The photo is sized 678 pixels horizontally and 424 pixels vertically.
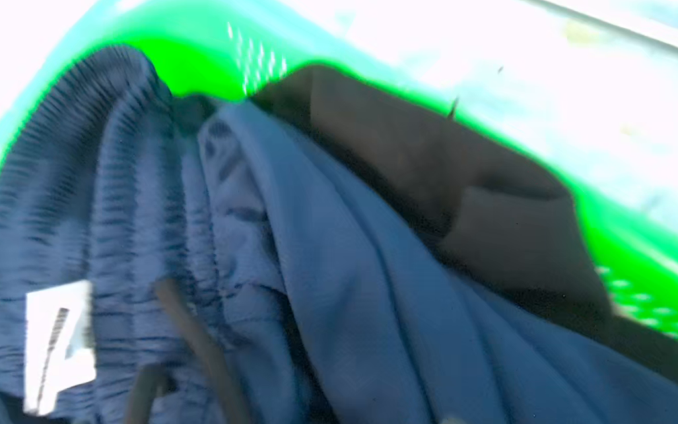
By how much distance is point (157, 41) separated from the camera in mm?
230

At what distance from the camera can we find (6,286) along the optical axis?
0.449 ft

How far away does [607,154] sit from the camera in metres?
0.282

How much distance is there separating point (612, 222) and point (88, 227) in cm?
18.4

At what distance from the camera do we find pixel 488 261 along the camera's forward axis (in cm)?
15.6

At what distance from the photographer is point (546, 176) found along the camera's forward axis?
0.533 feet

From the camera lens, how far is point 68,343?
0.419ft

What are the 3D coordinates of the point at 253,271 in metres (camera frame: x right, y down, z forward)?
(-0.027, 0.017, 0.134)

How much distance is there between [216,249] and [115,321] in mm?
39

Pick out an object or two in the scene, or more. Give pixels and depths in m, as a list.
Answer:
- navy shorts (452,320): 0.134 m
- dark drawstring (233,422): 0.115 m
- white label (61,347): 0.128 m
- black shorts (452,176): 0.167 m

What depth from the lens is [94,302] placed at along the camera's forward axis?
5.20 inches

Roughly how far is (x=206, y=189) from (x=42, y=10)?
1.010 feet

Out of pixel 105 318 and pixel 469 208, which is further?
pixel 469 208

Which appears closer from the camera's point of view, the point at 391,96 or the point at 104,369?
the point at 104,369

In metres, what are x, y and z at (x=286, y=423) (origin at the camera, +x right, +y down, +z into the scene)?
(-0.015, 0.054, 0.124)

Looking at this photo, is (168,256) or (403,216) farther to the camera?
(403,216)

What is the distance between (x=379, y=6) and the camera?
1.018ft

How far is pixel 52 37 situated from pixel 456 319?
363mm
